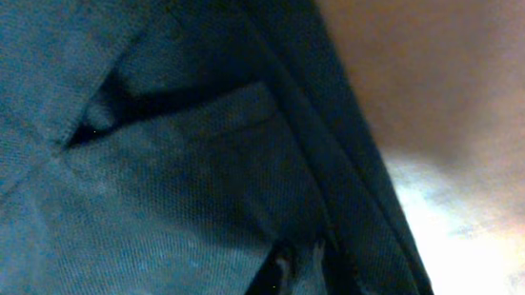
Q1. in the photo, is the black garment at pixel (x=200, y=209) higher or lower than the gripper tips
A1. higher

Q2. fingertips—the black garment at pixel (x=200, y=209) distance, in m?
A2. 0.035m

